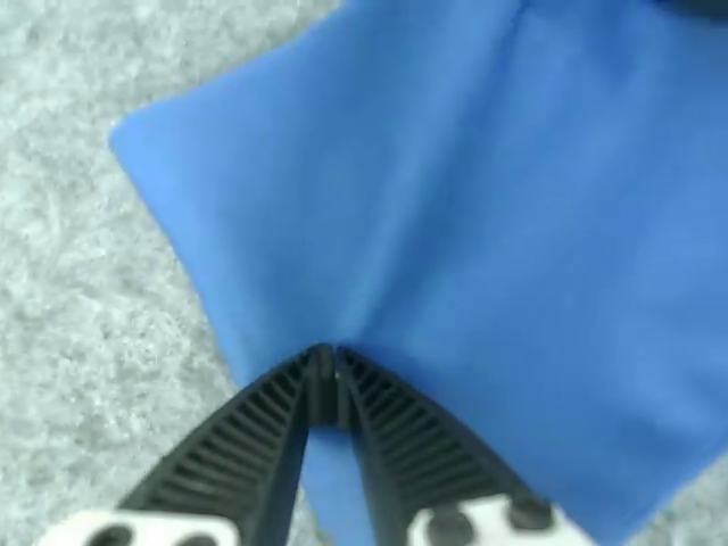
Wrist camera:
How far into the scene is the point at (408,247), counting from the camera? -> It's about 5.5 in away.
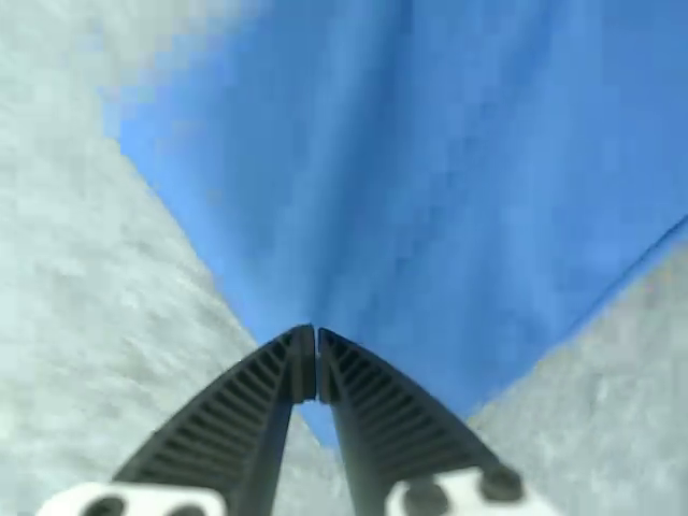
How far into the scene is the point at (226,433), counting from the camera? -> It's about 3.5 in away.
